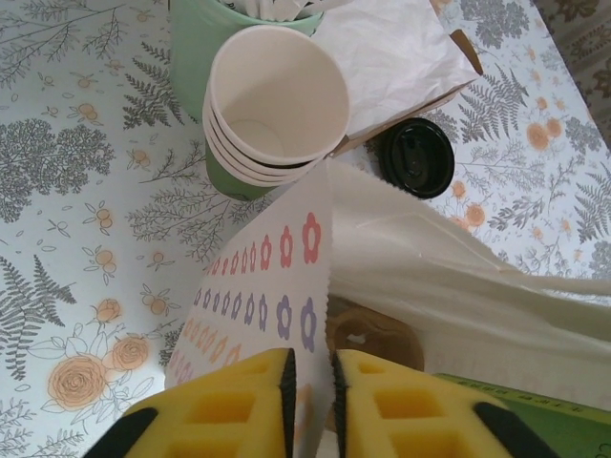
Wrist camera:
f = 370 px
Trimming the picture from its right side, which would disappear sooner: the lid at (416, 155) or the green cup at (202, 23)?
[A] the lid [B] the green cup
[A] the lid
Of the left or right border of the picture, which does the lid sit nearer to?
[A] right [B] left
[A] right
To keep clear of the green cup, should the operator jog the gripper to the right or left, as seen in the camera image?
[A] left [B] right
[B] right
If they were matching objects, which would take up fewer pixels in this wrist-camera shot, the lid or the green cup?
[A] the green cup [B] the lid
[B] the lid
